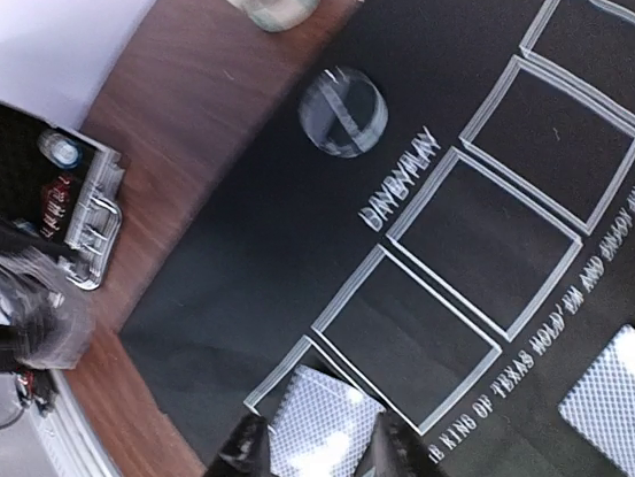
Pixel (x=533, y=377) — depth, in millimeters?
around 187 mm
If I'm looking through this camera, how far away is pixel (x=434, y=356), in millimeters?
around 216 mm
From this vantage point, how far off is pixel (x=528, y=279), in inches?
around 7.8 in
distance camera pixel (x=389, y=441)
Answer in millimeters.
around 80 mm
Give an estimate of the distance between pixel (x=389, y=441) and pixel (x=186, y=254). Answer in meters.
around 0.274 m
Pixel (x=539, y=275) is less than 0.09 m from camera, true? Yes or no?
no
